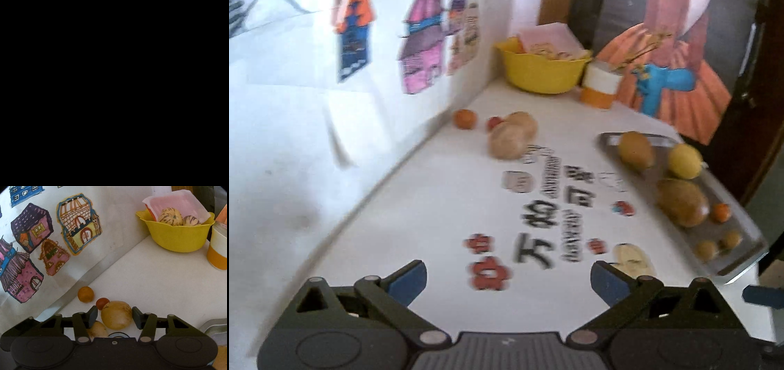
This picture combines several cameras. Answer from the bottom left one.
**What's the camera depth reading for the surface at [164, 274]?**
0.209 meters

**distance camera the surface at [91, 315]**
0.107 meters

**Is distance camera to the cherry tomato at [102, 303] smaller than 0.4 meters?**
Yes

**which is deeper the yellow bowl at [177, 235] or the yellow fruit at [116, 314]**
The yellow bowl

**Give the depth of the orange fruit at [85, 294] relative to the camera.**
0.195 meters

**what depth is the surface at [94, 236] at**
0.192 meters

**Estimate depth: the surface at [162, 233].**
0.200 meters

